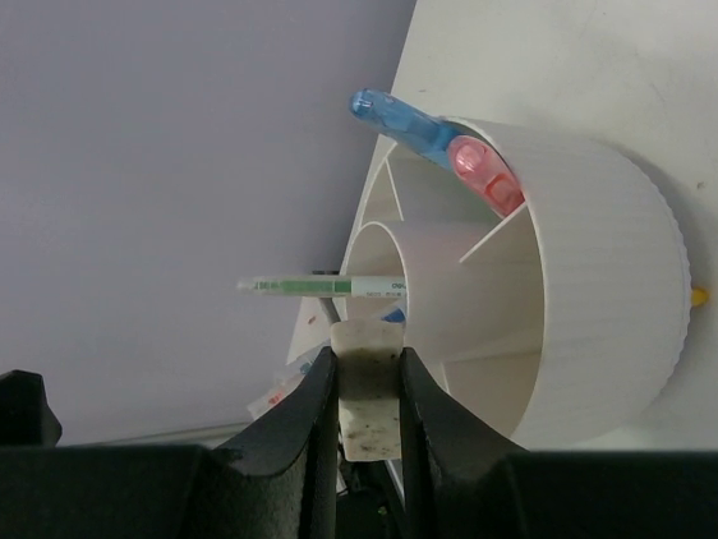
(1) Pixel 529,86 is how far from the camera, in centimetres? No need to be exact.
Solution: 28 cm or so.
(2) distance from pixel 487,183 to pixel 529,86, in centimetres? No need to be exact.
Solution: I get 15 cm.
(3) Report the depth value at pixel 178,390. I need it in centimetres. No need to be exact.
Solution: It's 69 cm away.
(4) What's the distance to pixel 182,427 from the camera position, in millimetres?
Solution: It's about 744 mm away.
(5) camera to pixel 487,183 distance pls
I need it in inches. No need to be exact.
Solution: That's 7 in.
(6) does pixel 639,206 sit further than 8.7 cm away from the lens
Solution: Yes.
